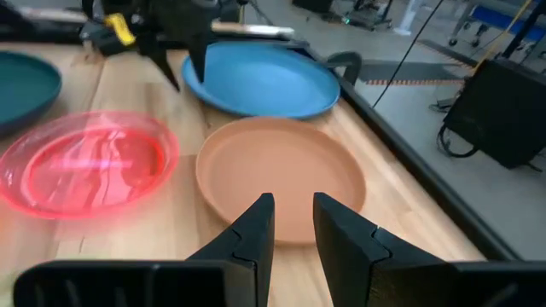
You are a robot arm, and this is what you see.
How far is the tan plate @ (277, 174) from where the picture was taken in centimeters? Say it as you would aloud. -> Thirty-two centimetres
